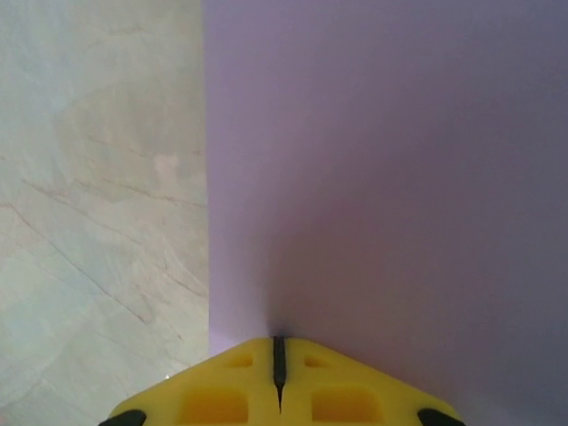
Question: Does the gap between the lens and the spot at pixel (481, 226) exceed 4 in? Format: JSON
Answer: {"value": false}

Question: How far do you reckon the spot at pixel (503, 338) is from the spot at pixel (437, 360)? (in inches) Format: JSON
Answer: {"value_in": 0.5}

Question: What is the distance between the camera and the spot at pixel (266, 302)? (in inches) Format: JSON
Answer: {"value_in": 3.6}

Question: Looking at this photo, what's the depth of the spot at pixel (299, 26)? (in inches) Format: JSON
Answer: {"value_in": 2.5}

Question: Is the spot at pixel (69, 282) further back in the scene than the spot at pixel (437, 360)? Format: JSON
Answer: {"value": true}

